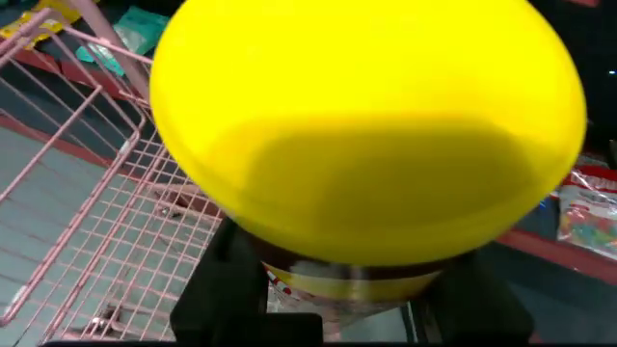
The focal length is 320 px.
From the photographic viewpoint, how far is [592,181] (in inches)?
22.75

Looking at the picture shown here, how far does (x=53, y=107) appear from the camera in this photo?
43.59 inches

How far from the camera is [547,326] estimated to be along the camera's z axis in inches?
34.54

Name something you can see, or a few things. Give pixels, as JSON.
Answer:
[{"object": "yellow lid", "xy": [366, 125]}]

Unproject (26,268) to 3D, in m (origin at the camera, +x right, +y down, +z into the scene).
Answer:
(-0.933, 0.278, 0.999)

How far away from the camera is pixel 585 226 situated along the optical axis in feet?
1.84

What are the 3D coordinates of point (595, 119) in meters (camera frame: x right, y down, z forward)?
(0.594, -0.135, 0.646)

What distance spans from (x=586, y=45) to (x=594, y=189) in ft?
0.86

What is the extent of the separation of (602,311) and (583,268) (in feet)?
1.76

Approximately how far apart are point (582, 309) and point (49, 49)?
5.204 ft

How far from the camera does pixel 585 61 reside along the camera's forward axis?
1.875 ft

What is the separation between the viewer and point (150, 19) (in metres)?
0.76

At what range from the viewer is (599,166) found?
607 millimetres

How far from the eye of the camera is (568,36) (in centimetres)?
54.6
